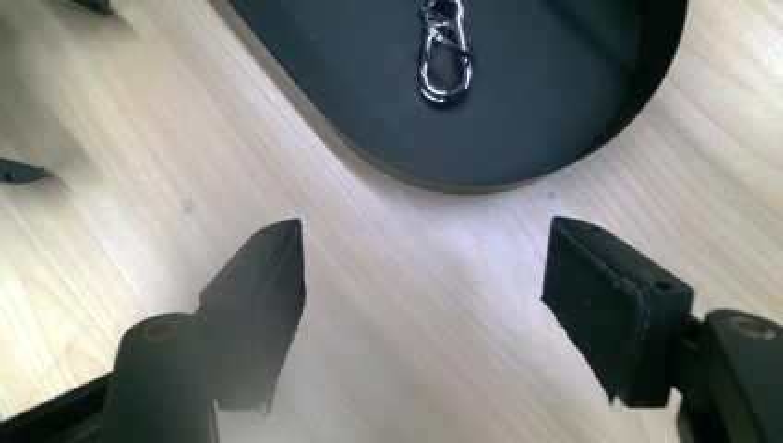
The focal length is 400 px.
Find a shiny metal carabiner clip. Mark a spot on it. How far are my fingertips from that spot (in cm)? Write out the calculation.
Where the fingertips would meet: pixel (422, 244), depth: about 11.2 cm
Shiny metal carabiner clip: pixel (444, 28), depth: about 18.0 cm
Ahead = object depth - fingertip depth = 18.0 - 11.2 = 6.8 cm
Right of the fingertips: about 1.5 cm
Down from the fingertips: about -9.3 cm
Total distance = sqrt(ahead^2 + right^2 + down^2) = sqrt(6.8^2 + 1.5^2 + (-9.3)^2) = 11.6 cm
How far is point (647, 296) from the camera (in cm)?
6.7
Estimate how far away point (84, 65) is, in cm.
19.2
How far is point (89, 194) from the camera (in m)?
0.186
